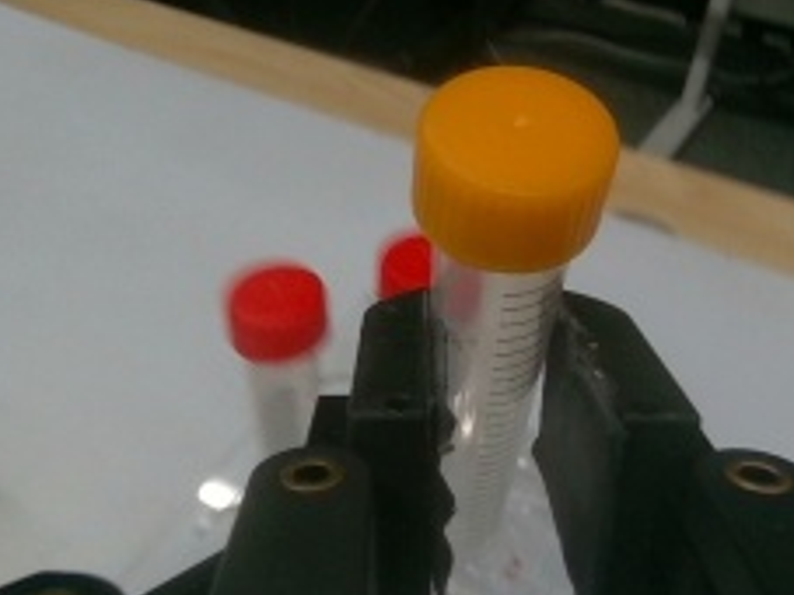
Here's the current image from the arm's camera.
(1) If you stood in front of the camera facing into its lens, which hand would be on the side of the red cap @ x=274, y=302: right or left?
Solution: right
(2) Drawing a vertical divider line midway between the red cap @ x=274, y=302 and the orange cap @ x=491, y=162, which side of it is the red cap @ x=274, y=302 on, right or left?
Solution: left
